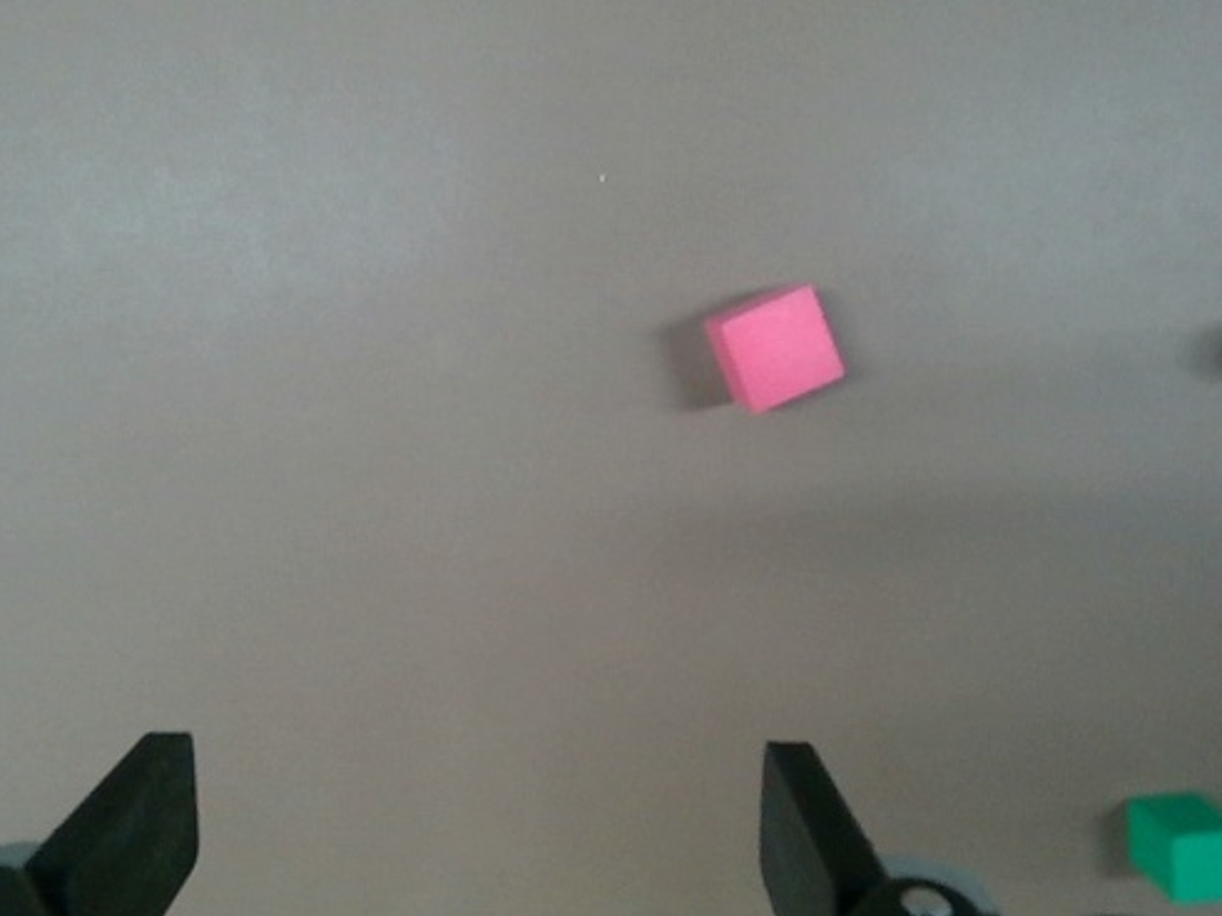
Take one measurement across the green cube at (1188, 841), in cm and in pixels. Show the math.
Physical size ~ 7.0 cm
Endpoints: (1188, 795), (1188, 902)
Size in the image = 902 - 795 = 107 px
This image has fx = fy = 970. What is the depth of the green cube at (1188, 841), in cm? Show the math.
Distance from the camera = focal length * physical size / size in the image = 970 * 7.0 / 107 = 63.5 cm
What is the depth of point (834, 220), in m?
0.622
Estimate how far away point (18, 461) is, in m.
0.649
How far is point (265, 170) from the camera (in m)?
0.620
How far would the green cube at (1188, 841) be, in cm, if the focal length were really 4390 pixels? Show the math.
Distance from the camera = focal length * physical size / size in the image = 4390 * 7.0 / 107 = 287.2 cm
